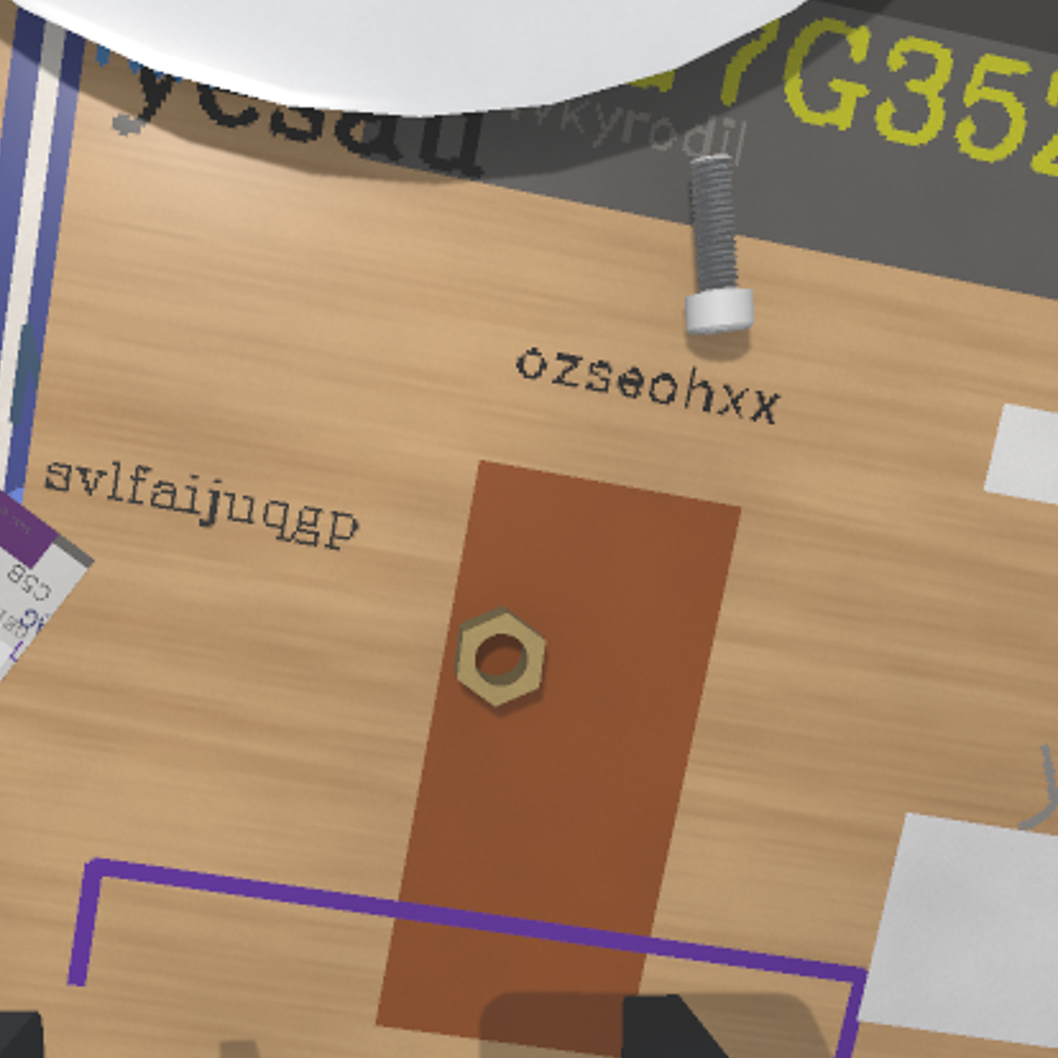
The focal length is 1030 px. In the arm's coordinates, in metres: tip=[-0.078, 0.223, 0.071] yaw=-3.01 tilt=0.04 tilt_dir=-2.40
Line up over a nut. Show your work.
Nut: at (517, 675)
Spot straight below the gripper: (351, 786)
Gap right in the image ≈ 0.033 m
Gap up in the image ≈ 0.024 m
Image right, in the arm's axes = (cos(yaw), sin(yaw)) = (cos(-3.01), sin(-3.01)) = (-0.991, -0.131)
Image up, in the arm's axes = (-sin(yaw), cos(yaw)) = (0.131, -0.991)
Move = gap right × image right + gap up × image up = 0.033 × (-0.991, -0.131) + 0.024 × (0.131, -0.991) = (-0.030, -0.028) m
New position = tip + move = (-0.078, 0.223) + (-0.030, -0.028) = (-0.108, 0.195) m
Distance to move = √((-0.030)² + (-0.028)²) = 0.041 m
Lined up before the move (within 0.02 m)? 0.041 ≥ 0.02, so no
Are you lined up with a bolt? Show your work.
Bolt: at (716, 254)
Spot straight below the gripper: (351, 786)
Gap right in the image ≈ 0.070 m
Gap up in the image ≈ 0.104 m
Image right, in the arm's axes = (cos(yaw), sin(yaw)) = (cos(-3.01), sin(-3.01)) = (-0.991, -0.131)
Image up, in the arm's axes = (-sin(yaw), cos(yaw)) = (0.131, -0.991)
Move = gap right × image right + gap up × image up = 0.070 × (-0.991, -0.131) + 0.104 × (0.131, -0.991) = (-0.056, -0.112) m
New position = tip + move = (-0.078, 0.223) + (-0.056, -0.112) = (-0.134, 0.111) m
Distance to move = √((-0.056)² + (-0.112)²) = 0.125 m
Lined up (within 0.02 m)? 0.125 ≥ 0.02, so no
